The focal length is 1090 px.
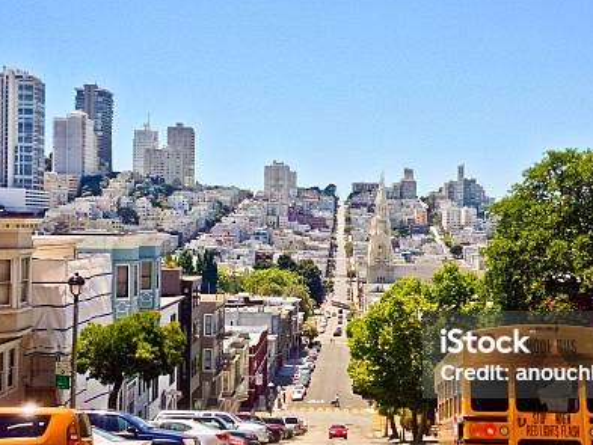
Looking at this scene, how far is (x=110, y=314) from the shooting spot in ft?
174

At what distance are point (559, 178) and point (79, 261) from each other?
21.5 m

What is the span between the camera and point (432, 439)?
68019 mm

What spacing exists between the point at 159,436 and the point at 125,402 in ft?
97.9

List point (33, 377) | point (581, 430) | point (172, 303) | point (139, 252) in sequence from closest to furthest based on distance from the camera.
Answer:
point (581, 430) < point (33, 377) < point (139, 252) < point (172, 303)

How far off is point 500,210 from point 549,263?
13.6 feet

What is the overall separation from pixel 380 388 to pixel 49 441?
51969 millimetres

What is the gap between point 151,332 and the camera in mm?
47717

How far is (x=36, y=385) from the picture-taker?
42.1 m

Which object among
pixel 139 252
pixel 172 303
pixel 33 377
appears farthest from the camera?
pixel 172 303

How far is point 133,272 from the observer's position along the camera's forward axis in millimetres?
56591

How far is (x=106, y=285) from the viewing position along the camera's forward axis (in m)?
52.3

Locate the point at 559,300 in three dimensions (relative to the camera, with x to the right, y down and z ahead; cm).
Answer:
(1093, 327, 4509)

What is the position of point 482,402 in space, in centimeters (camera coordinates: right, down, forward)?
(280, 271, 1635)

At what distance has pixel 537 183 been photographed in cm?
4846

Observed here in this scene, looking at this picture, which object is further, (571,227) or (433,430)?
(433,430)

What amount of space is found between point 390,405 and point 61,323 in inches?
1158

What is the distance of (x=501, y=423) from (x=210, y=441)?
1533cm

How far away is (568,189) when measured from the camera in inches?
1880

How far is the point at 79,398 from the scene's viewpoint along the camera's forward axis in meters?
47.5

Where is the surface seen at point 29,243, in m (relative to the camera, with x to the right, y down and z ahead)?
(-9.22, 0.73, 38.17)

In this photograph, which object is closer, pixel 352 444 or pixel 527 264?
pixel 527 264

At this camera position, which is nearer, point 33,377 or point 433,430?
point 33,377
